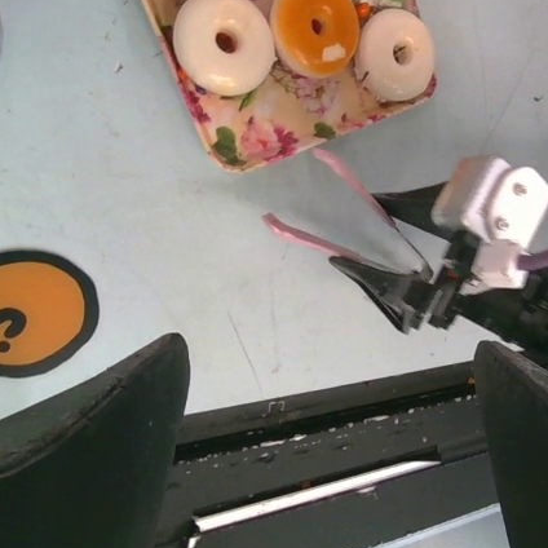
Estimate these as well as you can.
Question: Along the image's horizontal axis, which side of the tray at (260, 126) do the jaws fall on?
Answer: right

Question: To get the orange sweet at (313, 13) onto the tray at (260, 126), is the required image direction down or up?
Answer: down

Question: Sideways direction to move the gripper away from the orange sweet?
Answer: right

